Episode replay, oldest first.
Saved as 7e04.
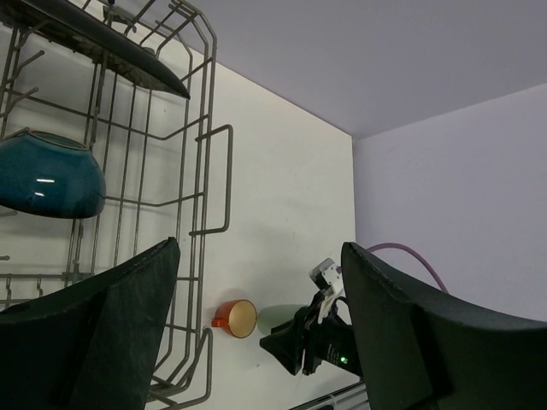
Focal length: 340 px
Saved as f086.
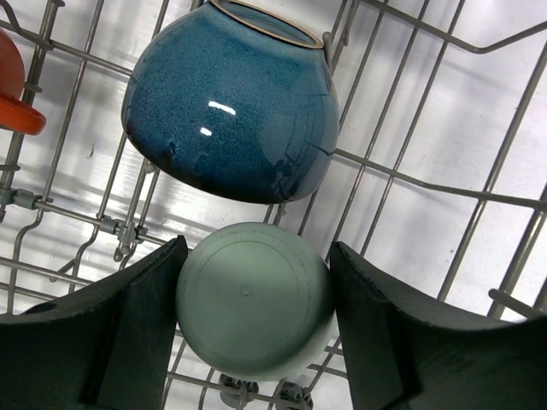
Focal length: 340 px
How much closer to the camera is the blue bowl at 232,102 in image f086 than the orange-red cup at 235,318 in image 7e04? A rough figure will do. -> 17 in.
